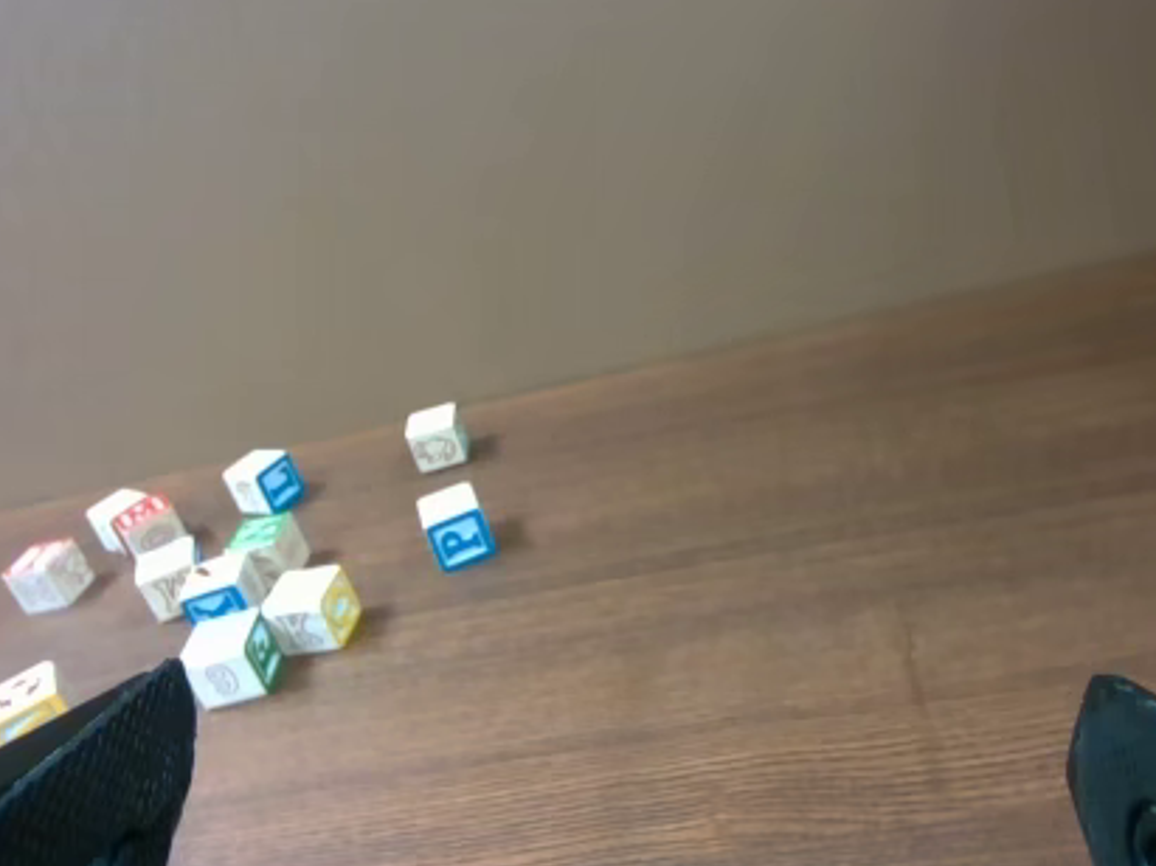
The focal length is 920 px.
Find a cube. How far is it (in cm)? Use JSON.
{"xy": [232, 656], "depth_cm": 39.7}
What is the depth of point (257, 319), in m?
0.630
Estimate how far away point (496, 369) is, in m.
0.646
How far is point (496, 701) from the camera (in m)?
0.371
